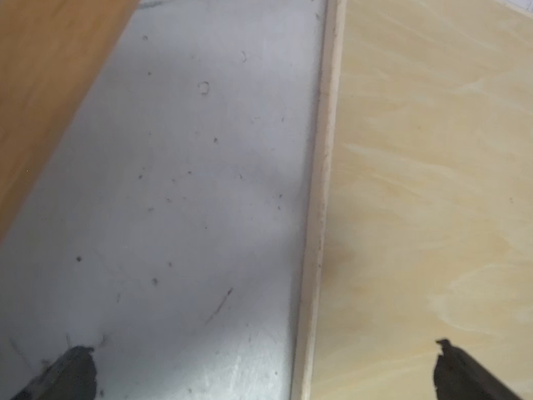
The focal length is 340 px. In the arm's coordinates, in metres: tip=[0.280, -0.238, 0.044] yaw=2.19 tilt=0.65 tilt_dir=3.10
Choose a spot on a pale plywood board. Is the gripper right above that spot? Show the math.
Pale plywood board: at (532, 214)
Going straight down, the gripper lands at: (242, 332)
Error right in the picture ≈ 0.156 m
Error up in the picture ≈ 0.030 m
Picture right, in the arm's axes = (cos(yaw), sin(yaw)) = (cos(2.19), sin(2.19)) = (-0.580, 0.814)
Picture up, in the arm's axes = (-sin(yaw), cos(yaw)) = (-0.814, -0.580)
Move = error right × picture right + error up × picture up = 0.156 × (-0.580, 0.814) + 0.030 × (-0.814, -0.580) = (-0.115, 0.110) m
New position = tip + move = (0.280, -0.238) + (-0.115, 0.110) = (0.165, -0.128) m
Distance to move = √((-0.115)² + 0.110²) = 0.159 m
Lined up (within 0.02 m)? 0.159 ≥ 0.02, so no
